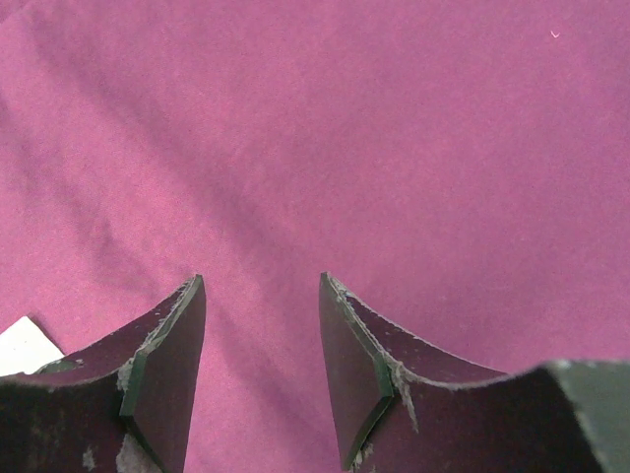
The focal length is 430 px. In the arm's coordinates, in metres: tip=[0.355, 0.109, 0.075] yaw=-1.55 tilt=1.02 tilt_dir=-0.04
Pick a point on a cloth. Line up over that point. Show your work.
Cloth: pixel (422, 147)
Where the gripper would land: (250, 287)
Error right in the image: about 0.092 m
Error up in the image: about 0.074 m
Image right, in the arm's axes = (cos(yaw), sin(yaw)) = (cos(-1.55), sin(-1.55)) = (0.021, -1.000)
Image up, in the arm's axes = (-sin(yaw), cos(yaw)) = (1.000, 0.021)
Move = error right * image right + error up * image up = 0.092 * (0.021, -1.000) + 0.074 * (1.000, 0.021) = (0.076, -0.090) m
New position = tip + move = (0.355, 0.109) + (0.076, -0.090) = (0.431, 0.019) m
Length of the move = sqrt(0.076^2 + (-0.090)^2) = 0.118 m
Lined up already (within 0.02 m)? 0.118 >= 0.02, so no
